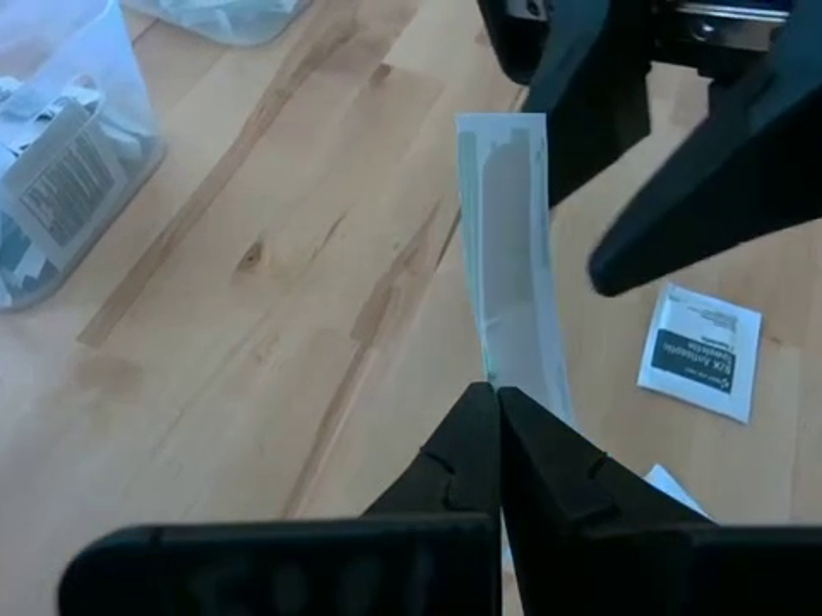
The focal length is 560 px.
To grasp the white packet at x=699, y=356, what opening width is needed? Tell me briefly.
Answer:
The estimated width of the white packet at x=699, y=356 is 49 millimeters.
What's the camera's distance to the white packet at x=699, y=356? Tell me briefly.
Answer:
The estimated depth of the white packet at x=699, y=356 from the camera is 251 millimeters.
